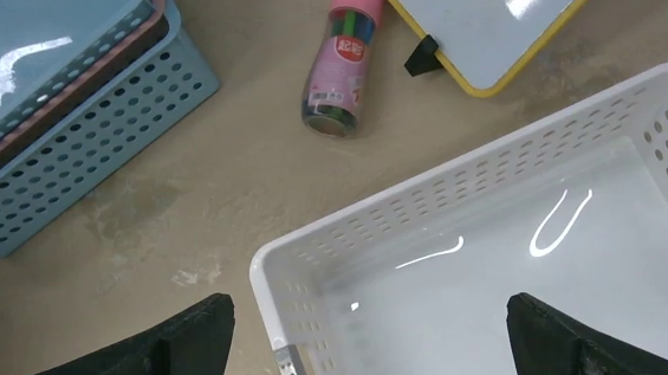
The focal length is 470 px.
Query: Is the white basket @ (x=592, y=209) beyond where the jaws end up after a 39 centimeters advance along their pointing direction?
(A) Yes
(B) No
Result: B
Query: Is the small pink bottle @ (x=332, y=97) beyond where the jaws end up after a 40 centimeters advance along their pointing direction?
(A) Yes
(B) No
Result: B
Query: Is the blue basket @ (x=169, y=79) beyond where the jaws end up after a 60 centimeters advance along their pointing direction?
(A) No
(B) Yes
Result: A
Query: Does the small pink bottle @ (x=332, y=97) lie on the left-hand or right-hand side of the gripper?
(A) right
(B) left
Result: B
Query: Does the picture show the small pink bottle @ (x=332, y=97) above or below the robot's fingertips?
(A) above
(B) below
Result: A
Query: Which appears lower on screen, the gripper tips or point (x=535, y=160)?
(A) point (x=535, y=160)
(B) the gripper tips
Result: B
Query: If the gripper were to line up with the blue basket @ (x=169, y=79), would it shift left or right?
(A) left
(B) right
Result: A
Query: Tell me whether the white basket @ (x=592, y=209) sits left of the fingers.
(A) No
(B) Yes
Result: A
